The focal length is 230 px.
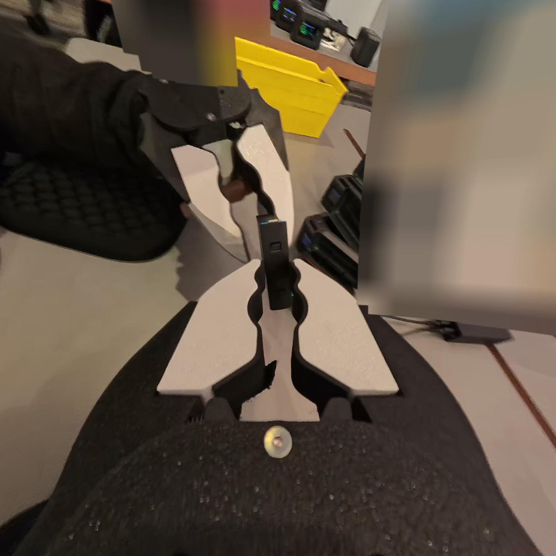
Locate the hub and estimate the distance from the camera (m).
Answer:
[475, 334], 0.310 m

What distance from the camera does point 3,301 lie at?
200 mm

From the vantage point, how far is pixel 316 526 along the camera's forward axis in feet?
0.128

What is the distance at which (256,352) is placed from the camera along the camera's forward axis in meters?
0.073

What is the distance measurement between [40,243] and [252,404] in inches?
10.36

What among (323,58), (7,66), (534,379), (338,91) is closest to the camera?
(7,66)

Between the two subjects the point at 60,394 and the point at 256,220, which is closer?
the point at 60,394

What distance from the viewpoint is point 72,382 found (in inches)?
7.29

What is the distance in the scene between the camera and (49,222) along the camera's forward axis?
9.05 inches

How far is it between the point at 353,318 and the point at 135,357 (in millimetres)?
74

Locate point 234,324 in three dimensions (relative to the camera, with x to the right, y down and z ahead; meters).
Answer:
(-0.016, 0.017, 0.084)

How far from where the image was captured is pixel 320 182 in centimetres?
44.3

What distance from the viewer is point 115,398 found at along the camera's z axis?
6.1cm

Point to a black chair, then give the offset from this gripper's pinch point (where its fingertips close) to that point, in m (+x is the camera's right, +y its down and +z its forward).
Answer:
[75,210], offset (-0.211, -0.062, 0.099)

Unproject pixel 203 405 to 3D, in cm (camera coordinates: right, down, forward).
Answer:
(-2.0, 3.4, 6.3)

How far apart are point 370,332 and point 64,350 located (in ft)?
0.794

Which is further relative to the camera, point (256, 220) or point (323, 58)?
point (323, 58)

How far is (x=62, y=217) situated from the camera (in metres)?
0.235

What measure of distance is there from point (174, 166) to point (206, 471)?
6.72 inches
